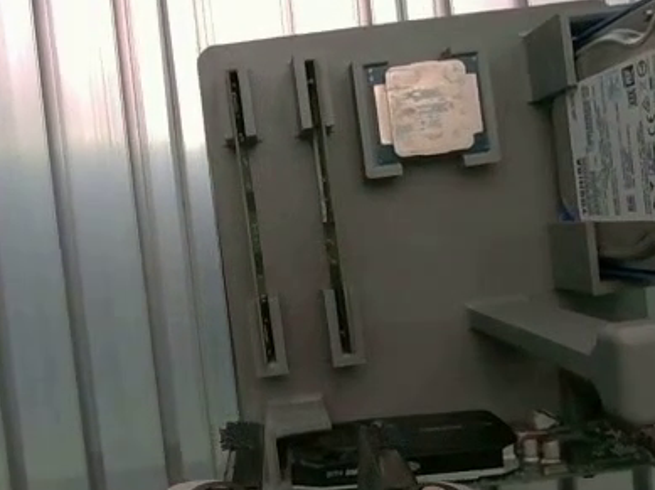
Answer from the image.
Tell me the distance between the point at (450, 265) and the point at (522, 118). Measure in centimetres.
It comes to 8 cm.

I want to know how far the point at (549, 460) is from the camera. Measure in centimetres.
Roughly 27 cm.

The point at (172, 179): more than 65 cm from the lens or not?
no

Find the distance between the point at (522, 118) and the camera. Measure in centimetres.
I'd estimate 33 cm.

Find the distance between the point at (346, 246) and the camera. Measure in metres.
0.33 m or so.

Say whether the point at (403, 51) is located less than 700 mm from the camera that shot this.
yes

